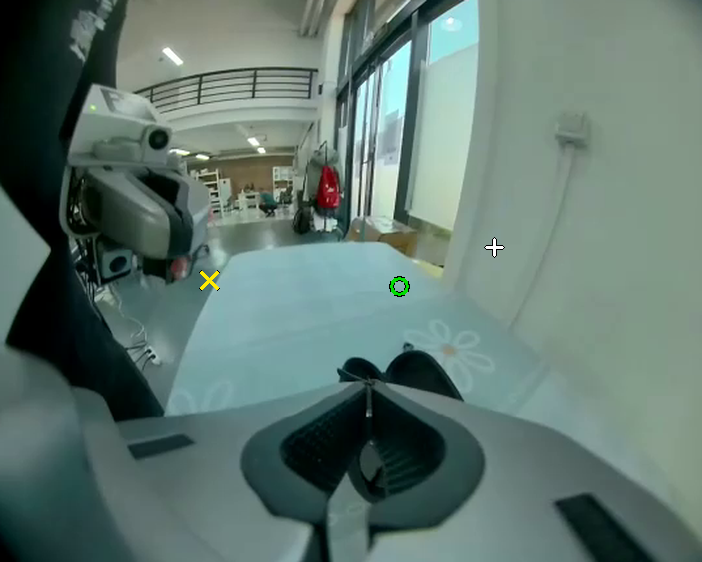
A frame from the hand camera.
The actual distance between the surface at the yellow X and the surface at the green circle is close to 253.4 centimeters.
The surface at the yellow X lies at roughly 219.2 centimeters from the camera.
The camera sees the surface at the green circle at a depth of 47.0 centimeters.
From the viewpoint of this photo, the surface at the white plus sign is 55.0 centimeters away.
